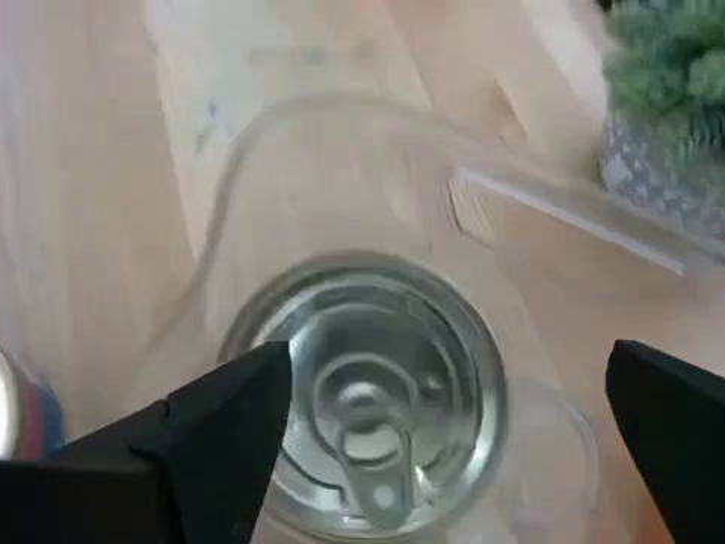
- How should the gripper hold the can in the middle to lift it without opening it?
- Grip it firmly around its sides and keep clear of the pull tab.
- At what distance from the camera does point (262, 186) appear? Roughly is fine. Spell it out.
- twenty-three centimetres
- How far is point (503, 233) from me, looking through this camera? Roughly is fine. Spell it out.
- twenty-four centimetres
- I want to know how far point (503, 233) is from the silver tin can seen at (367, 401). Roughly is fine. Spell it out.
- eleven centimetres
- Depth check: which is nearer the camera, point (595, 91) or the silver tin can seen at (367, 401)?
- the silver tin can seen at (367, 401)
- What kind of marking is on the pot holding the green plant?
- Pale mottled pattern on grey
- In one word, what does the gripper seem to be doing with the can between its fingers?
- Grasping
